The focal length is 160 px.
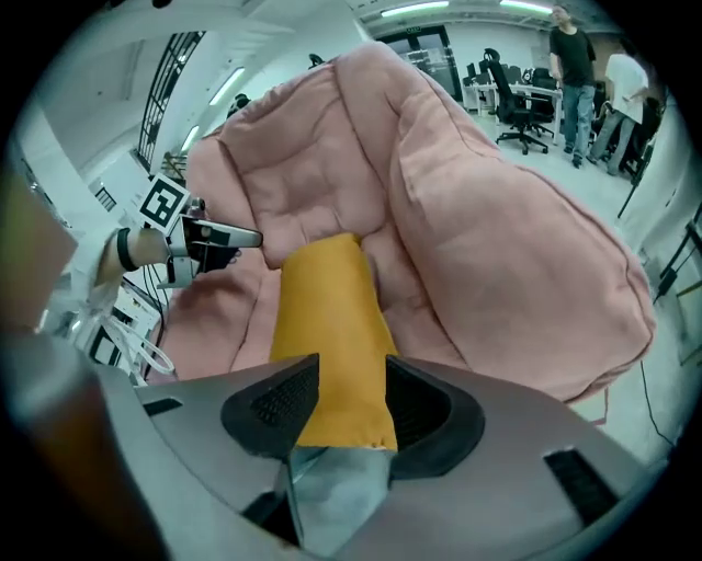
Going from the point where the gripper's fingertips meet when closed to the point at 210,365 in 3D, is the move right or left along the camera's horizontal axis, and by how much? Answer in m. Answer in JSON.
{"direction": "left", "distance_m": 0.235}

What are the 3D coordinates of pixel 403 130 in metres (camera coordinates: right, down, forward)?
(0.081, -0.233, 0.208)

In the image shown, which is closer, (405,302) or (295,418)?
(295,418)

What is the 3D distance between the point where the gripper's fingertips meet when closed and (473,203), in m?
0.153

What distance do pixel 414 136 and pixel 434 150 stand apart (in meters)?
0.055

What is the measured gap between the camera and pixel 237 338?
28.0 cm

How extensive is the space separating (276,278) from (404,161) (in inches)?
15.06

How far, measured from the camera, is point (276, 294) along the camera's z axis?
378 millimetres

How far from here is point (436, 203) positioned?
0.479ft

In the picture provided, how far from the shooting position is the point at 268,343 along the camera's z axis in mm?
289

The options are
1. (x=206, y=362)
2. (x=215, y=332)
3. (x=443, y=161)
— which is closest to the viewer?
(x=443, y=161)

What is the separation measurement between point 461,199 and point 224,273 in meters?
0.441

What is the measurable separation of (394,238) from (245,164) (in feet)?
1.479

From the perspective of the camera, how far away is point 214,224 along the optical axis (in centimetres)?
18.7

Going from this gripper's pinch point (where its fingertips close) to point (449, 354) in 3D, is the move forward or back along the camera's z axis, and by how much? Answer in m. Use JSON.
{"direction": "forward", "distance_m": 0.050}

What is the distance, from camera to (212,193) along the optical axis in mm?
335

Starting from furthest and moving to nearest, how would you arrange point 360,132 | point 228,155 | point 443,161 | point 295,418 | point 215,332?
point 228,155 > point 360,132 > point 215,332 > point 443,161 > point 295,418

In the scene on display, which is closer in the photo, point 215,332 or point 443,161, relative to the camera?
point 443,161

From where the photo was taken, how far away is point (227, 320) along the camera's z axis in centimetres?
28.0

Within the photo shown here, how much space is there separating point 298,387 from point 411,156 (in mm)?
275

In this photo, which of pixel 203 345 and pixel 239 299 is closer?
pixel 203 345

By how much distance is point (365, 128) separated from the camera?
0.279m

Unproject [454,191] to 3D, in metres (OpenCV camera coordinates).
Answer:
(0.094, -0.079, 0.128)

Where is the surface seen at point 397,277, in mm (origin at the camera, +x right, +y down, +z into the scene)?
(73, 2, 262)

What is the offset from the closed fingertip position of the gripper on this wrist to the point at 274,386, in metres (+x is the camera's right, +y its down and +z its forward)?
(-0.025, -0.008, -0.050)

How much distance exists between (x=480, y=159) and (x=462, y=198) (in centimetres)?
5.5

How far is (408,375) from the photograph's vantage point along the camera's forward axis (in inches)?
2.75
